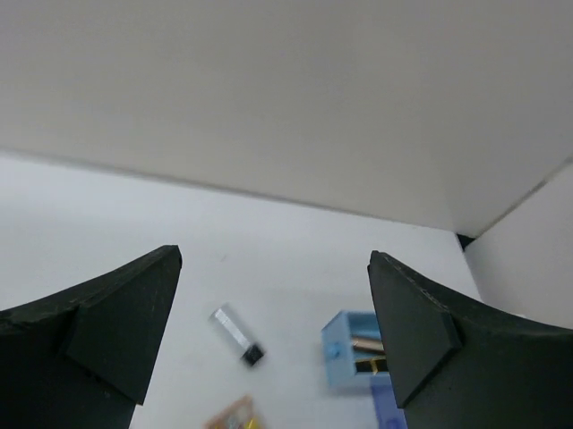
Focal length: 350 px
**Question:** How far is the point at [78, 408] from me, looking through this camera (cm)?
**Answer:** 8.1 cm.

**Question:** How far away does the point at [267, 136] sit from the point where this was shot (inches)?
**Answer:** 22.2 in.

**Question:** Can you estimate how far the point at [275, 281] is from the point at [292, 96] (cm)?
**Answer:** 29.3 cm.

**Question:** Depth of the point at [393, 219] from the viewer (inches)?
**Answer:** 29.9 in.

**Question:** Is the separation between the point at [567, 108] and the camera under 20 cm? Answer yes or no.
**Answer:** No.

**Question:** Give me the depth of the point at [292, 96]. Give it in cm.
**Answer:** 50.4 cm.

